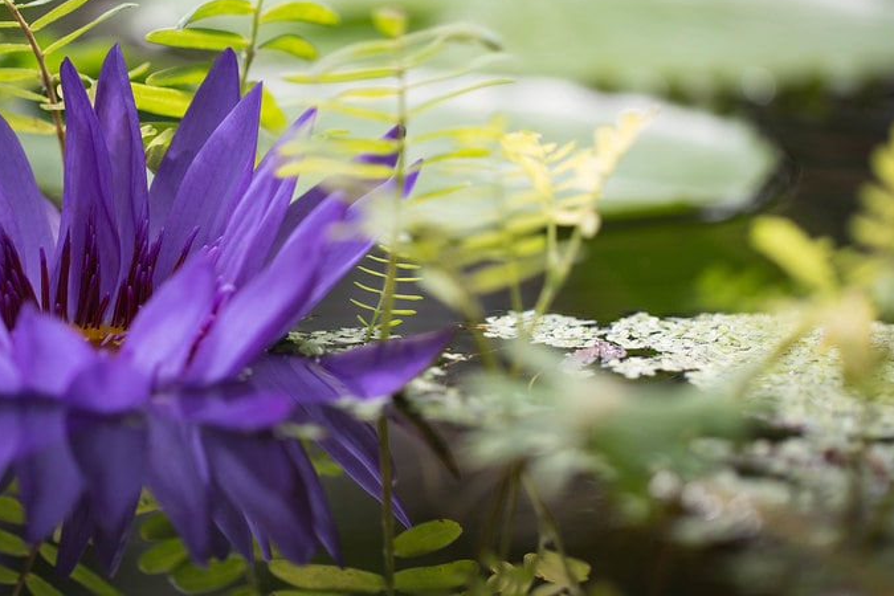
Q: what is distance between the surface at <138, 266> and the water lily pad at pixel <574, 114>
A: Straight line: 22.4 cm.
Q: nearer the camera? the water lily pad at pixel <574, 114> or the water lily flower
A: the water lily flower
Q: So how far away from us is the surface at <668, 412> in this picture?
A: About 33.3 cm from the camera.
